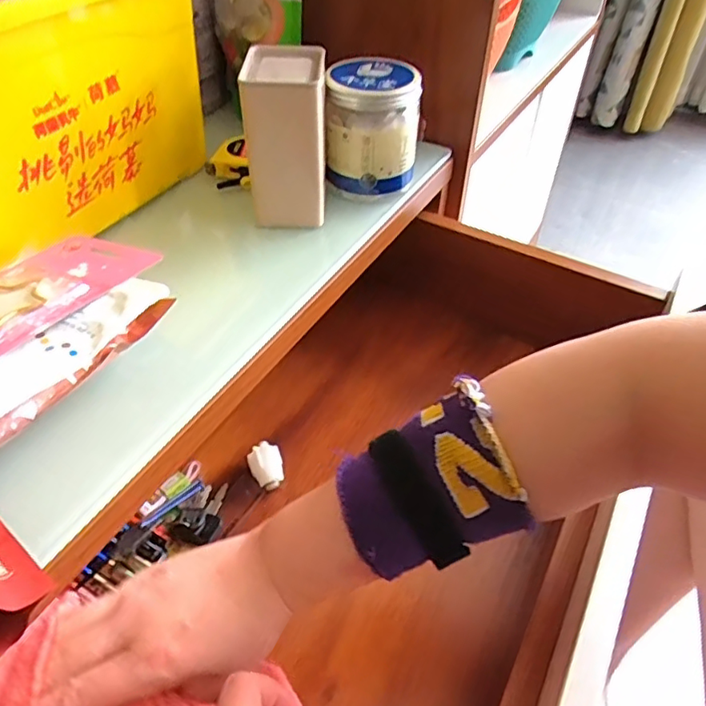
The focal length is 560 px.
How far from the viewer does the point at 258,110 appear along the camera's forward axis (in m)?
0.422

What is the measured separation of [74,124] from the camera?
16.18 inches

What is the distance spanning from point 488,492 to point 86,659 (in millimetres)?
216

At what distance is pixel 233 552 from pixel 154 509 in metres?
0.190

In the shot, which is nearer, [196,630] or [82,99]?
[196,630]

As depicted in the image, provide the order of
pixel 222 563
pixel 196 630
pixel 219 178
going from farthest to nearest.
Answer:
pixel 219 178
pixel 222 563
pixel 196 630

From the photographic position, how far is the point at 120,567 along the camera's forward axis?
1.462ft

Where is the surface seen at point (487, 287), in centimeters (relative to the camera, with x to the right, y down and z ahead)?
(14.8, -7.2, 62.0)

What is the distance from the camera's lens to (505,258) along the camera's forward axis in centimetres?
58.5

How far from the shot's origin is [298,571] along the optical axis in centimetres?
30.6

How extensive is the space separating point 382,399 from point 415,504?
31.5 centimetres

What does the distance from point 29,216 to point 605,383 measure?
1.302ft

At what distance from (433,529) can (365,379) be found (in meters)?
0.319

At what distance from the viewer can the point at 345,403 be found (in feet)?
1.957

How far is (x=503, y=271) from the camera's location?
59.7 cm

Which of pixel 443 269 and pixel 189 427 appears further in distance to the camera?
pixel 443 269

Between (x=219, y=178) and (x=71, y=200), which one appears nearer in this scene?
(x=71, y=200)

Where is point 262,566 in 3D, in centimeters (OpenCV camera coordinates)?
(-4.9, 11.6, 30.7)

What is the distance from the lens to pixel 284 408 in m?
0.570

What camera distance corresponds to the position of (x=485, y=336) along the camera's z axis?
25.89 inches

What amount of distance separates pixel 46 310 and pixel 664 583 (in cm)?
61.7

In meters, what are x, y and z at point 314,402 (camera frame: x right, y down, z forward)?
(-0.039, 0.051, 0.585)

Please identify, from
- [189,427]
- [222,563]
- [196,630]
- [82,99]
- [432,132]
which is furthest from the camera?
[432,132]
